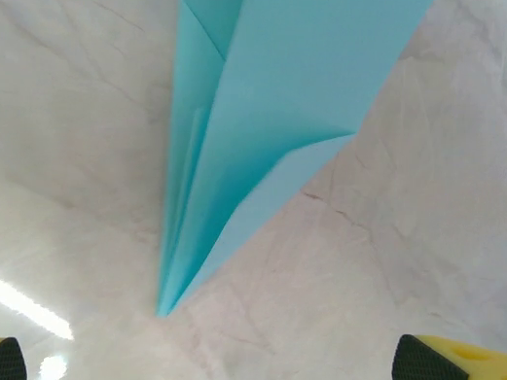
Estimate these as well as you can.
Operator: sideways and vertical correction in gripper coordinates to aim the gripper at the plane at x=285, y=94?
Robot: It's 3.2 centimeters right and 4.6 centimeters up.
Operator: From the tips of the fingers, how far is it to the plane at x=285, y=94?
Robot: It's 11.1 centimeters.
